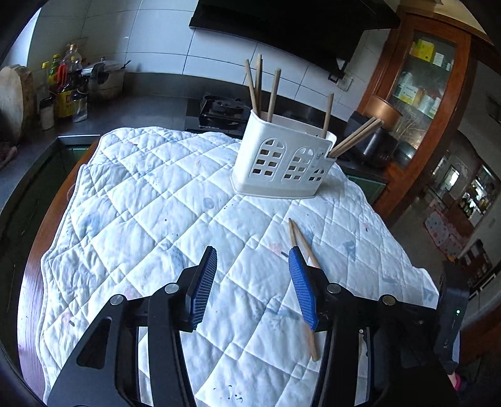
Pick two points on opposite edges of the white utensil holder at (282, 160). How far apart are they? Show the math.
Real size ≈ 15.8 cm
Edge pixels: (273, 197), (297, 121)
Apparent size = √((297 − 273)² + (197 − 121)²) = 80 px
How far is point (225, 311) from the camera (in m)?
0.189
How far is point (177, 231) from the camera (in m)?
0.252
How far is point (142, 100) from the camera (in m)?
0.679
